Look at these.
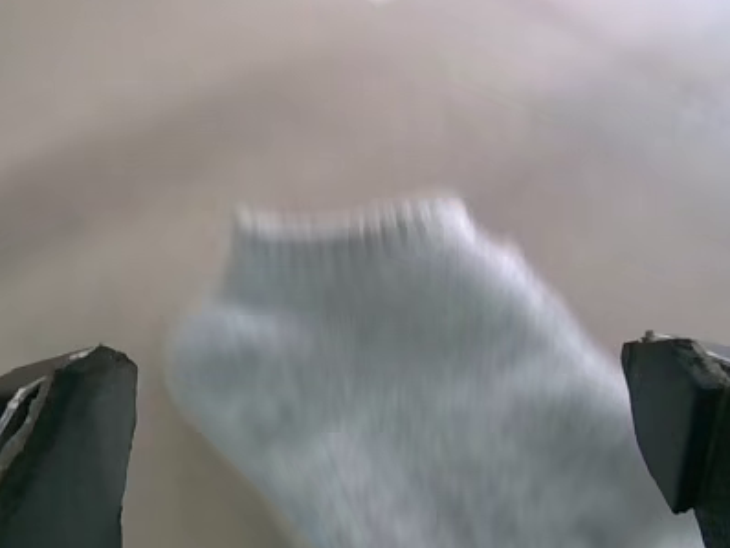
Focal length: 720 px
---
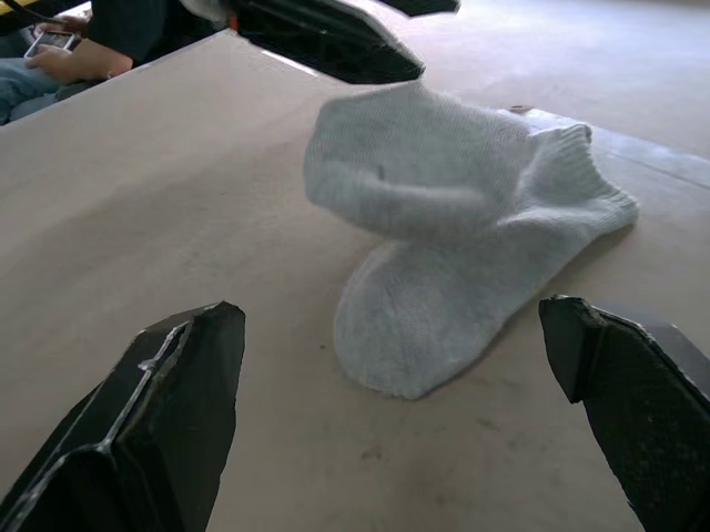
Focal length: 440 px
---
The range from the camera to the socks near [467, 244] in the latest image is 0.169 m.
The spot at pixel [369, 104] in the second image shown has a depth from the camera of 0.181 m.
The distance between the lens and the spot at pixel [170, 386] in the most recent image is 0.064 m.
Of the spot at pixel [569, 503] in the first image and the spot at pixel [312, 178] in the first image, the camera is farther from the spot at pixel [312, 178] in the first image.
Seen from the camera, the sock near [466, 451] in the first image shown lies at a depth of 0.147 m.
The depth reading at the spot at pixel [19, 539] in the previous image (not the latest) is 0.060 m.
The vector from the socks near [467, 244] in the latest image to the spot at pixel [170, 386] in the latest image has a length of 0.130 m.
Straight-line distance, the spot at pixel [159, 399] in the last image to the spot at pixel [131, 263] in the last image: 0.217 m.
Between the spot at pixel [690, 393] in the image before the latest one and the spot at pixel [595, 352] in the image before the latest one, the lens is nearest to the spot at pixel [690, 393] in the image before the latest one.
